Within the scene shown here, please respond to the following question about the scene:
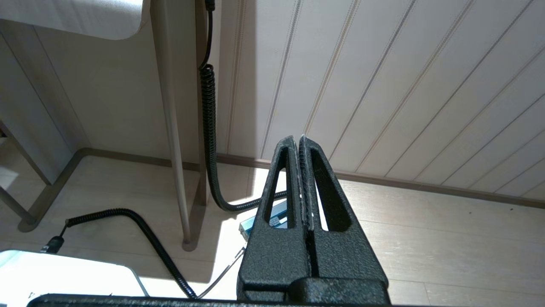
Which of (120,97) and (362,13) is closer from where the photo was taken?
(362,13)

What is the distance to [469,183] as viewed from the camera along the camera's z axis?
1.172m

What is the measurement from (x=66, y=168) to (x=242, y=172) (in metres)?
0.620

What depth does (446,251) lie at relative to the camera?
99.4 cm

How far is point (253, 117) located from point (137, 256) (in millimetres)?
556

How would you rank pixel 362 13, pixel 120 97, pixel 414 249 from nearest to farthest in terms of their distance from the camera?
pixel 362 13
pixel 120 97
pixel 414 249

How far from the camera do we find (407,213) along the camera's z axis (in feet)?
3.483

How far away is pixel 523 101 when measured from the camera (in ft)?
2.671

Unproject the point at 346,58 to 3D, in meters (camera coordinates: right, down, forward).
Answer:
(0.195, -0.257, 0.745)

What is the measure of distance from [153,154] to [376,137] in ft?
2.692

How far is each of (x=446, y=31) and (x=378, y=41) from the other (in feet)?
0.517

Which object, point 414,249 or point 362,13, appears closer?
point 362,13

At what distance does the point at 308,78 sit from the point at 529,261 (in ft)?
3.588

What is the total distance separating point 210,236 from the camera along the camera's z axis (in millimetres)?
865

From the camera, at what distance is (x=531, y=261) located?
40.68 inches

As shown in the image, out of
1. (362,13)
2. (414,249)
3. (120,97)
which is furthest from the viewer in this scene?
(414,249)

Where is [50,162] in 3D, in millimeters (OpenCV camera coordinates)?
(-740, 32, 898)

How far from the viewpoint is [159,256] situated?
2.640ft

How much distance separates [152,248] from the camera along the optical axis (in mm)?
817

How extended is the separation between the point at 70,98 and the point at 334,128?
840 millimetres

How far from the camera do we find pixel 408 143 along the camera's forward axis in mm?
994

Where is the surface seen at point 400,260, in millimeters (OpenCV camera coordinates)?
(437, 374, 950)

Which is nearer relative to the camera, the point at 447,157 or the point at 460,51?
the point at 460,51
